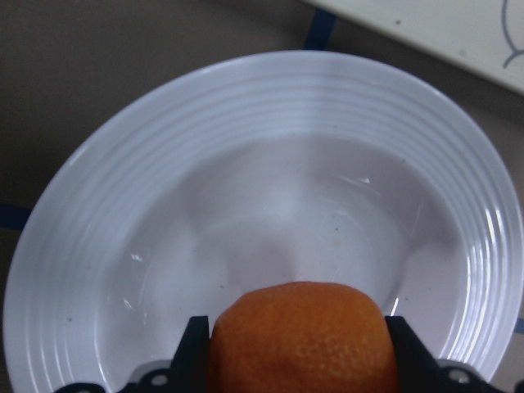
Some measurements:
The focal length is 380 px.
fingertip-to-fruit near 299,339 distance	4.0 centimeters
